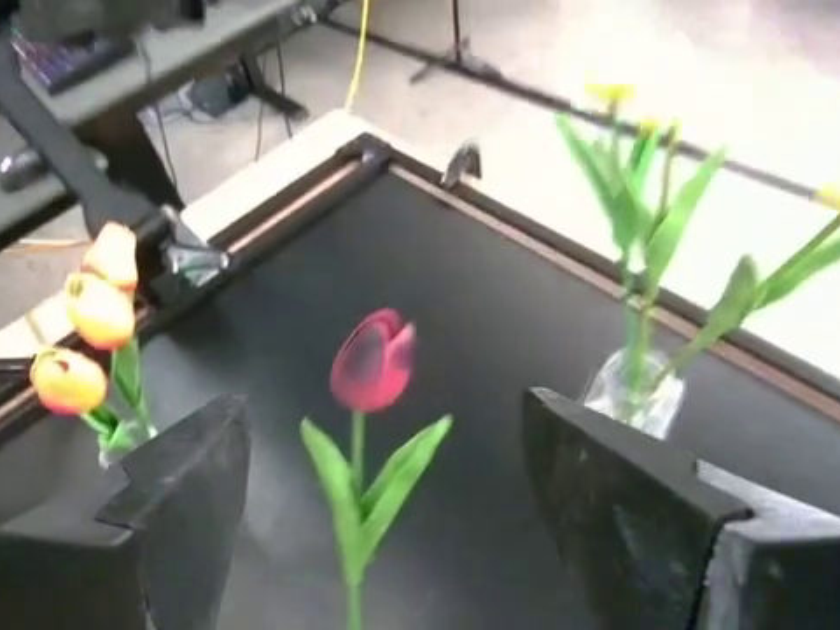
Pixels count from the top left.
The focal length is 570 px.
How far should I advance the hand so its fingertips are level with the maroon tulip near column 373, row 357? Answer in inches.
4.9 inches
